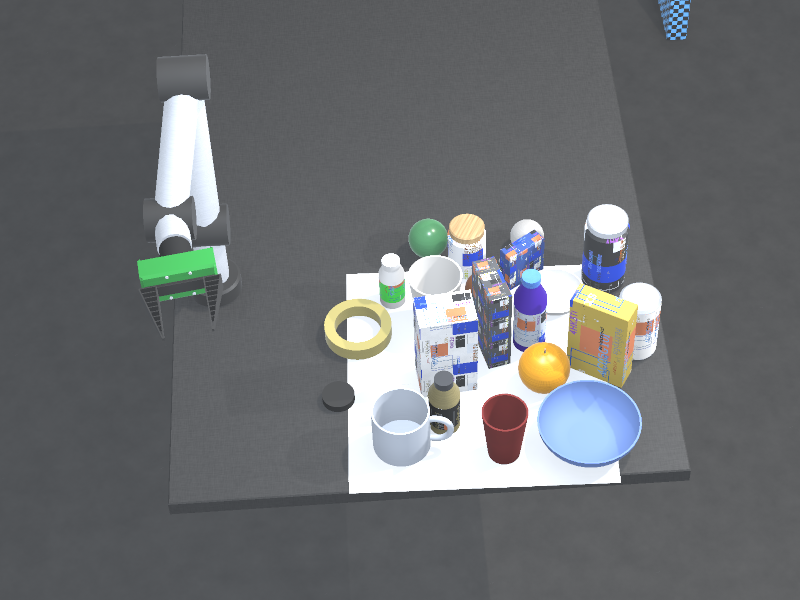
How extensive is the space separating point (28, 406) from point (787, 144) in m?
1.898

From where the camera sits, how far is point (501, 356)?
290.5 centimetres

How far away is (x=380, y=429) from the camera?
9.018 feet

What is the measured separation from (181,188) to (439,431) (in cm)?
54.7

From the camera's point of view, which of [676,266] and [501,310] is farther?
[676,266]

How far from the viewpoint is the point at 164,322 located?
409.7 cm

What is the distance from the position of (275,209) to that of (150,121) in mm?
1445

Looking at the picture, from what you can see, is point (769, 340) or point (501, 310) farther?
point (769, 340)

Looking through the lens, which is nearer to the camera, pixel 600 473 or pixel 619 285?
pixel 600 473

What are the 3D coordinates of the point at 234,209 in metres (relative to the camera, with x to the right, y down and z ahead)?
(-0.288, -0.157, 3.166)

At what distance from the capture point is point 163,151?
2726mm

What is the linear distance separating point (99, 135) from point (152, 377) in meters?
0.786

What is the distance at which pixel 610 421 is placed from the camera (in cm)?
283.9

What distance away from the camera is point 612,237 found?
2908mm

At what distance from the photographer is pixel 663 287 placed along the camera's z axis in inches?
162.20

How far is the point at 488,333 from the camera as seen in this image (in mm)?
2856

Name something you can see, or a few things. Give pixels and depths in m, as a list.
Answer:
- cap [338, 396]: 2.877 m

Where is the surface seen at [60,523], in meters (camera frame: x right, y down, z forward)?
(-0.699, 0.460, 3.755)
